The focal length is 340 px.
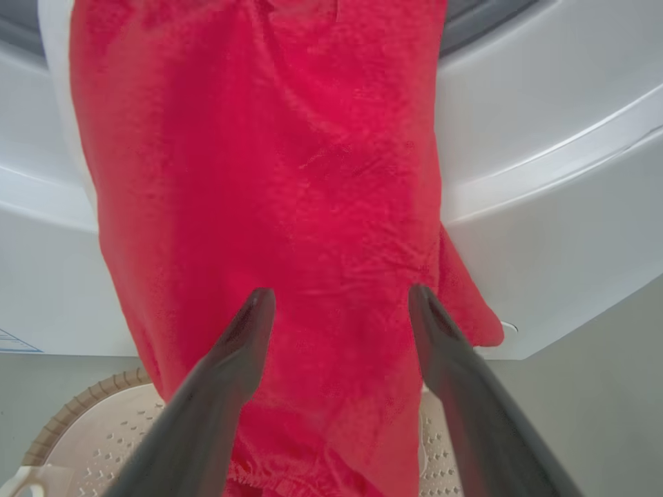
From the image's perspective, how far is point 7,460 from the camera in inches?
10.85

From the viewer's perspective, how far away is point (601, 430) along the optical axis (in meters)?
0.350

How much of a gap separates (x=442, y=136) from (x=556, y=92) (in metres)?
0.049

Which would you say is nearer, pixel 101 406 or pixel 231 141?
pixel 231 141

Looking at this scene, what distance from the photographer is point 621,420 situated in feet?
1.179

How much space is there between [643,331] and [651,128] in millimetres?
448

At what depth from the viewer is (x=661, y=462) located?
338 millimetres

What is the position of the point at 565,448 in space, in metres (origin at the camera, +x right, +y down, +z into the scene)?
(0.255, 0.217, 0.336)

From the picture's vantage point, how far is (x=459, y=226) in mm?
187

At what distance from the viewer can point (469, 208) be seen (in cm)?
18.1

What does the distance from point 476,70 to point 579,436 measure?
0.412 m

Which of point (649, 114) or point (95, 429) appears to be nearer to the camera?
point (649, 114)

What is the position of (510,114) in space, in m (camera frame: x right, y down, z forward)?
(0.080, -0.060, 0.148)

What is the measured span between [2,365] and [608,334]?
0.700 meters

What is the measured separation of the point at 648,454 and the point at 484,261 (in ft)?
1.226

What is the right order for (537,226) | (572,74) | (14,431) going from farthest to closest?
(14,431)
(537,226)
(572,74)

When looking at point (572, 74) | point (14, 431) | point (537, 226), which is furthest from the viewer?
point (14, 431)

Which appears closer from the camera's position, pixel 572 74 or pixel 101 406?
pixel 572 74

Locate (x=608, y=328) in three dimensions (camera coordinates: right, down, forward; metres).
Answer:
(0.372, 0.107, 0.424)

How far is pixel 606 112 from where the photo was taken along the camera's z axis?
0.449 ft

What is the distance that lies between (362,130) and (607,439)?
1.474ft

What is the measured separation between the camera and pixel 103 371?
32.2cm

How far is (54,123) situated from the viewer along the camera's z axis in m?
0.176
